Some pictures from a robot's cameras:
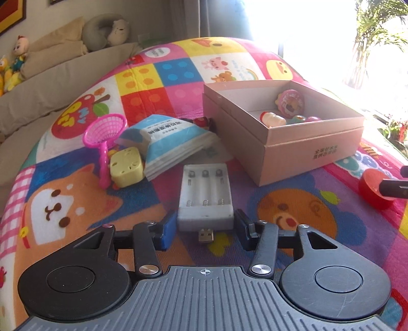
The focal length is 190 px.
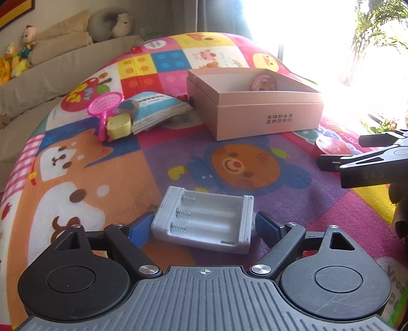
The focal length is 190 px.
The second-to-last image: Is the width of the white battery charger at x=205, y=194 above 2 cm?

Yes.

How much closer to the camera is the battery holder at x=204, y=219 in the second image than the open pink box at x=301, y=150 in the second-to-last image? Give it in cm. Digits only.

4.7

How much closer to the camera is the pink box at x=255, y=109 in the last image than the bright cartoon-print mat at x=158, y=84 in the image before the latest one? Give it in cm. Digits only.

14.2

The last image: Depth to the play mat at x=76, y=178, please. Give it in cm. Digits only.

19.8

